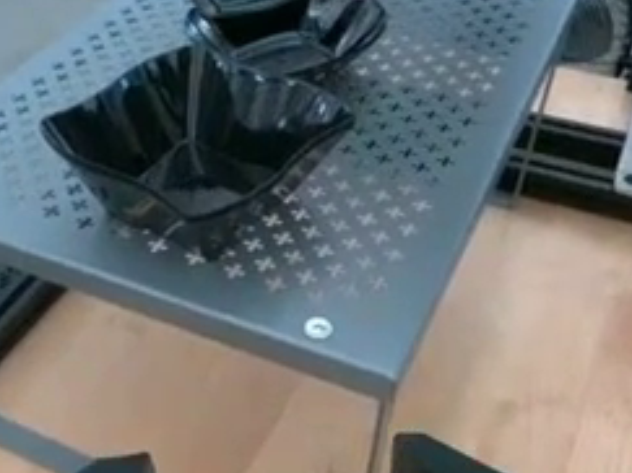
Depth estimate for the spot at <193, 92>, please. I'd say 35.0 cm.
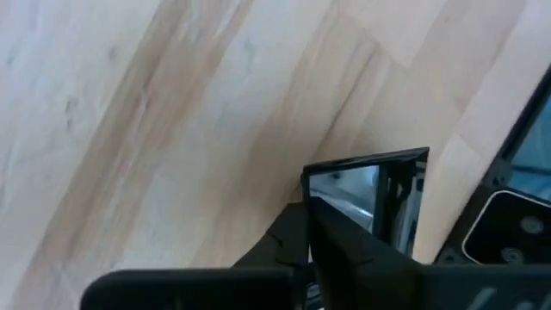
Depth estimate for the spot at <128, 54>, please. I'd say 7.3 cm.
